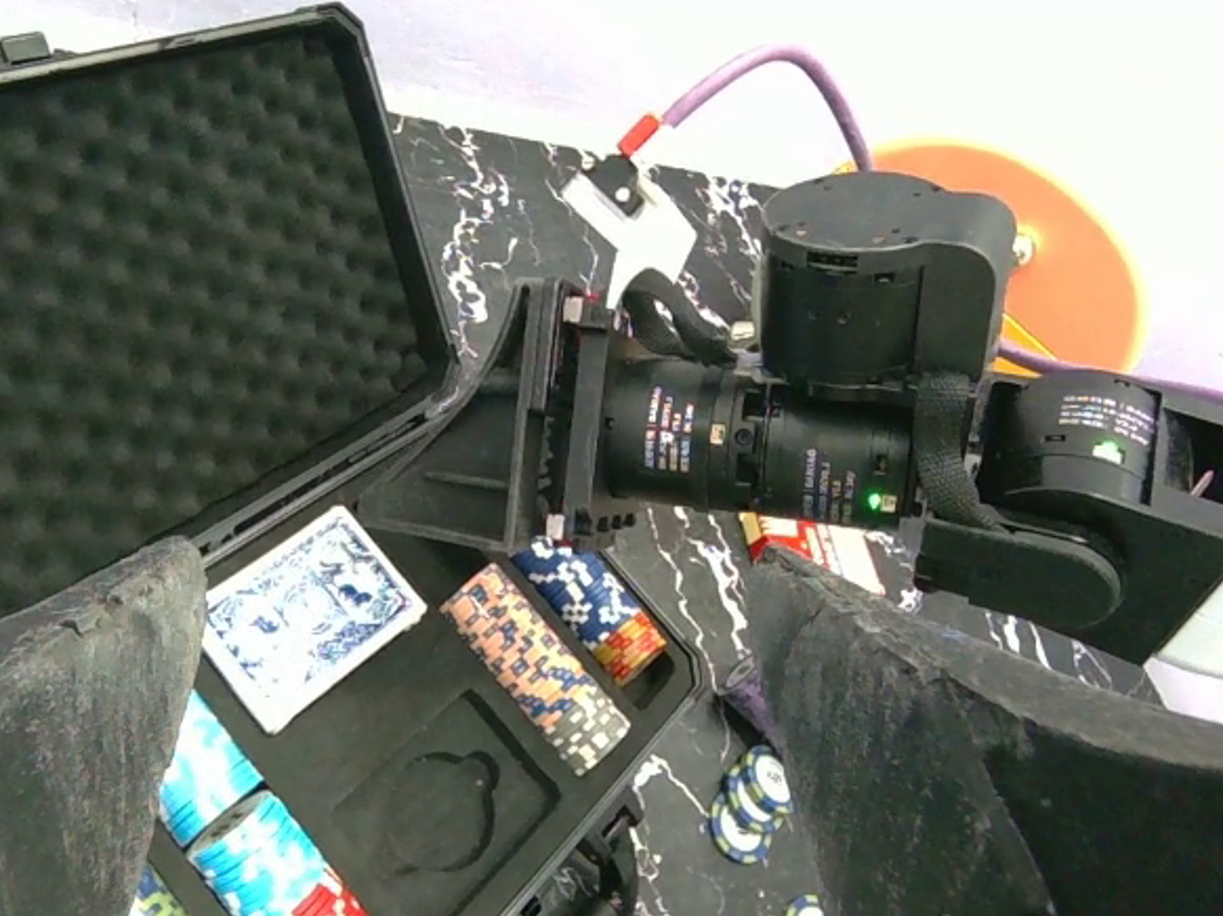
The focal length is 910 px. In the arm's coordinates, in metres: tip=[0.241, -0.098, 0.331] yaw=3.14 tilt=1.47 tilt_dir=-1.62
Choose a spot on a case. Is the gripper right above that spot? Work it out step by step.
Case: at (30, 324)
Where the gripper would land: (212, 841)
Error right in the picture ≈ -0.112 m
Error up in the picture ≈ 0.184 m
Picture right, in the arm's axes = (cos(yaw), sin(yaw)) = (cos(3.14), sin(3.14)) = (-1.000, 0.002)
Picture up, in the arm's axes = (-sin(yaw), cos(yaw)) = (-0.002, -1.000)
Move = error right · picture right + error up · picture up = -0.112 · (-1.000, 0.002) + 0.184 · (-0.002, -1.000) = (0.112, -0.184) m
Goal = tip + move = (0.241, -0.098) + (0.112, -0.184) = (0.353, -0.282) m
Distance to move = √(0.112² + (-0.184)²) = 0.215 m
Lined up (within 0.02 m)? 0.215 ≥ 0.02, so no
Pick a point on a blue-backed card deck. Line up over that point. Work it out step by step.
Blue-backed card deck: at (316, 604)
Where the gripper would land: (212, 841)
Error right in the picture ≈ 0.031 m
Error up in the picture ≈ 0.104 m
Picture right, in the arm's axes = (cos(yaw), sin(yaw)) = (cos(3.14), sin(3.14)) = (-1.000, 0.002)
Picture up, in the arm's axes = (-sin(yaw), cos(yaw)) = (-0.002, -1.000)
Move = error right · picture right + error up · picture up = 0.031 · (-1.000, 0.002) + 0.104 · (-0.002, -1.000) = (-0.031, -0.104) m
Goal = tip + move = (0.241, -0.098) + (-0.031, -0.104) = (0.210, -0.202) m
Distance to move = √((-0.031)² + (-0.104)²) = 0.109 m
Already lined up (within 0.02 m)? 0.109 ≥ 0.02, so no
